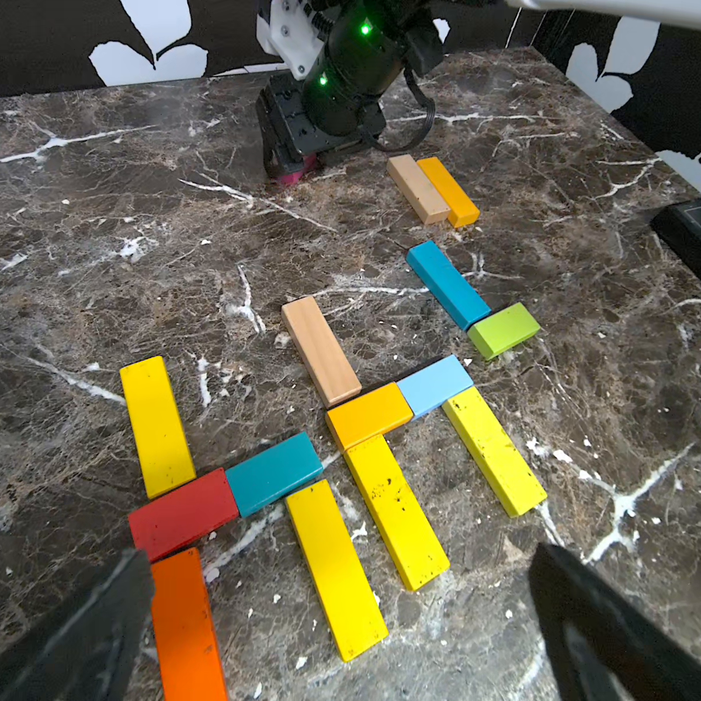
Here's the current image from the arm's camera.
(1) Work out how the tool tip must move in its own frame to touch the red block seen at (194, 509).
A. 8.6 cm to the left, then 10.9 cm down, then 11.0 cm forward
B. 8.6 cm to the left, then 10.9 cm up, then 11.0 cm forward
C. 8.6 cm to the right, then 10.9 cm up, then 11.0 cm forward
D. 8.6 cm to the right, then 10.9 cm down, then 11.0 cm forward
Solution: A.
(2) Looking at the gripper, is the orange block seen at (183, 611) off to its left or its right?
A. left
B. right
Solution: A.
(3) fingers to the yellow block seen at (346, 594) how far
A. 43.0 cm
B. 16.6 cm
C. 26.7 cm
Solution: B.
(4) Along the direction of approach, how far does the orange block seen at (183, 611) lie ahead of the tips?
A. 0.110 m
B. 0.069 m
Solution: B.
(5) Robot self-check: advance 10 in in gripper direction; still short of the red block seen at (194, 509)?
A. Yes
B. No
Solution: B.
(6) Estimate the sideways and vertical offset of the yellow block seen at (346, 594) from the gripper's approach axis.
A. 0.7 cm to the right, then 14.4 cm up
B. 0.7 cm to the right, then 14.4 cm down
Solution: B.
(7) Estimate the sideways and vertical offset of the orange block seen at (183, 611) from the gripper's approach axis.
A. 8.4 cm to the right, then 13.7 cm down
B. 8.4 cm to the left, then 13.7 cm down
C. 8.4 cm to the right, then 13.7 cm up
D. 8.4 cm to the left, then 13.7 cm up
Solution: B.
